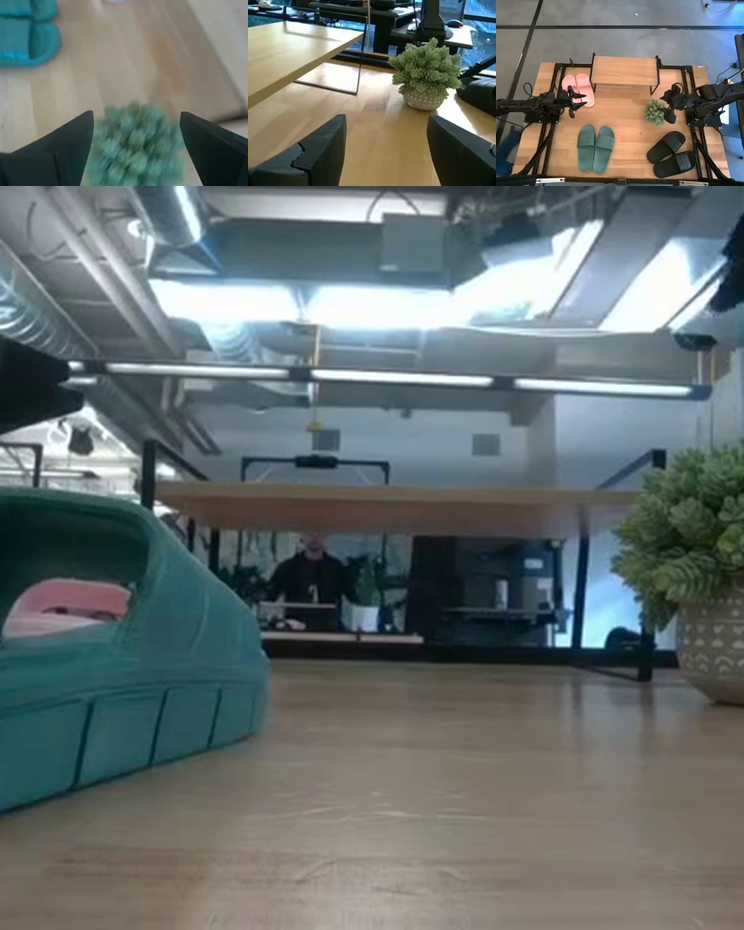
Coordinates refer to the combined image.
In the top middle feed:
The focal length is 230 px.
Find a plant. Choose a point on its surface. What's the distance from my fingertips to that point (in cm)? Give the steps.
Where the fingertips would meet: at (388, 125), depth ≈ 11.0 cm
Plant: at (426, 79), depth ≈ 45.8 cm
Ahead = object depth - fingertip depth = 45.8 - 11.0 = 34.8 cm
Right of the fingertips ≈ 10.8 cm
Down from the fingertips ≈ -2.9 cm
Distance = sqrt(ahead^2 + right^2 + down^2) = sqrt(34.8^2 + 10.8^2 + (-2.9)^2) = 36.6 cm
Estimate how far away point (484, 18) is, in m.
2.801
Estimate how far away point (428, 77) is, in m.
0.450
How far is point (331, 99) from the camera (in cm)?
50.8
